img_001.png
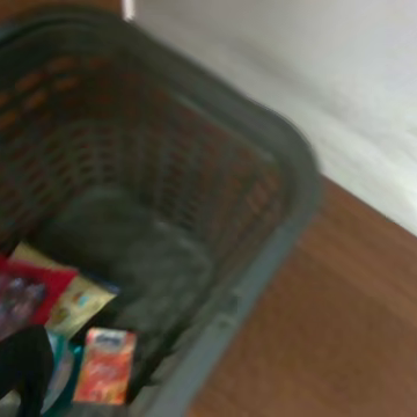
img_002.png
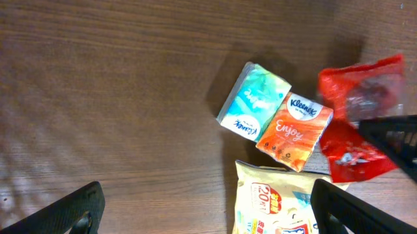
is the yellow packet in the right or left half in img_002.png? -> Right
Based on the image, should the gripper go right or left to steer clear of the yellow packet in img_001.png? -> Right
